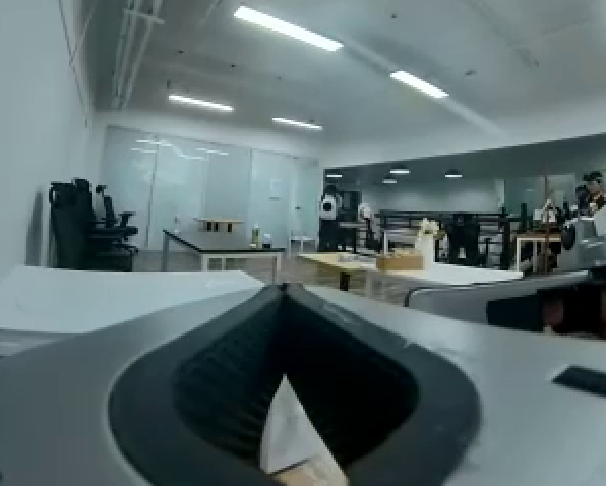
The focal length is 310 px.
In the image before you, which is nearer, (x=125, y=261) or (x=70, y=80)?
(x=70, y=80)

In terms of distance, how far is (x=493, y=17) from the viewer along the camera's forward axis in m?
2.59

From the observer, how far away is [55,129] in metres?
1.78

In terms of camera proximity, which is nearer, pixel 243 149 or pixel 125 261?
pixel 125 261

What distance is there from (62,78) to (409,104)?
5.61 meters

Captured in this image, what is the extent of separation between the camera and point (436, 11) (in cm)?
279.1

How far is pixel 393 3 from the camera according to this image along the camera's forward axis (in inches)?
107.51

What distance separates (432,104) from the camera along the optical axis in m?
5.19

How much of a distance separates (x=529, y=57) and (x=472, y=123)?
150.8 cm

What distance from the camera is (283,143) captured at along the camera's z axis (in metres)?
5.47

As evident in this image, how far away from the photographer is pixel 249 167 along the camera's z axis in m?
5.34

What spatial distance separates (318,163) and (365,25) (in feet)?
9.44

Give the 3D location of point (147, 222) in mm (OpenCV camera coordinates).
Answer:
(-2549, -229, 4763)

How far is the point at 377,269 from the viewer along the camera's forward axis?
2.04 m

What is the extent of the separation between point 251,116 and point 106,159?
8.672 ft

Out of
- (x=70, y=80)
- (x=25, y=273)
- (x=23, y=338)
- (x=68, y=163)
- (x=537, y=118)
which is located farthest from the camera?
(x=537, y=118)

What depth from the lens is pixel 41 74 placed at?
111.4 centimetres

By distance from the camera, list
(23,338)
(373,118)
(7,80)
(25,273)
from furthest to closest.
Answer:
(373,118) > (7,80) > (25,273) > (23,338)

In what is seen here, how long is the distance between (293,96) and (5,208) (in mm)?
5250

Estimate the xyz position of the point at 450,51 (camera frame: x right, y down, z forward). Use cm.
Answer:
(225.7, -263.0, 368.3)

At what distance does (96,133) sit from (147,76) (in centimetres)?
133.5

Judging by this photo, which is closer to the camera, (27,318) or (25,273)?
(27,318)

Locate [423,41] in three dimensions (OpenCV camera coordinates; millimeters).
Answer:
(1782, -2675, 3517)
